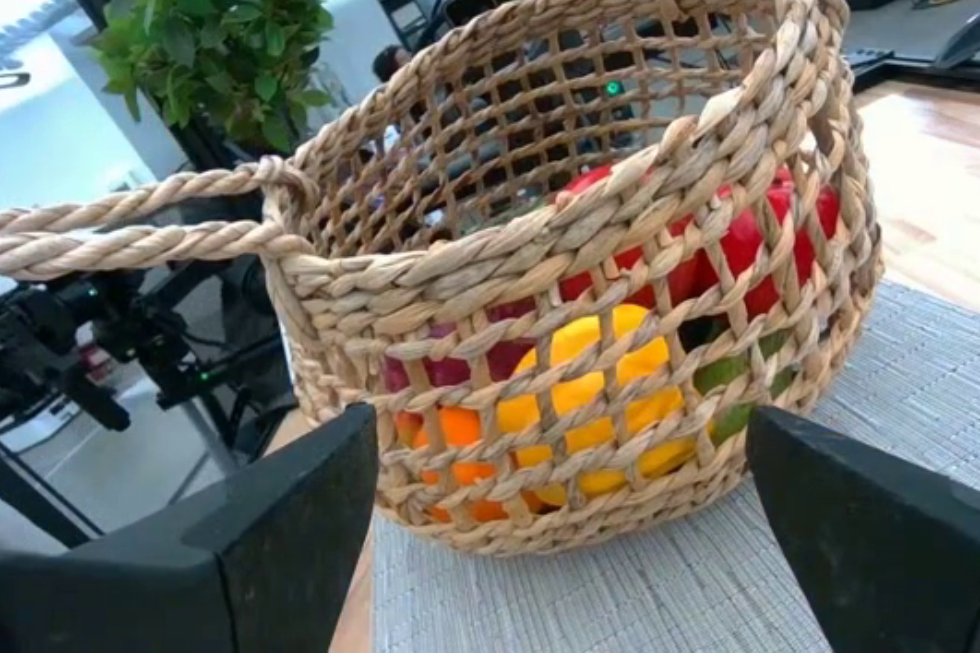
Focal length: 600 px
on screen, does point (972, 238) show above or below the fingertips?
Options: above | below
above
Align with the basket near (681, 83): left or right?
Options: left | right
right
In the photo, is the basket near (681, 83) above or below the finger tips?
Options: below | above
above
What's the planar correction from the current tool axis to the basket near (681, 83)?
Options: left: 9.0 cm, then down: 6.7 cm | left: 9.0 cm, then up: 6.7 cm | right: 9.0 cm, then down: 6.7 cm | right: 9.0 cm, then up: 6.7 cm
right: 9.0 cm, then up: 6.7 cm
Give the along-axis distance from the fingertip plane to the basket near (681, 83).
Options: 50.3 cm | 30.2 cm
30.2 cm
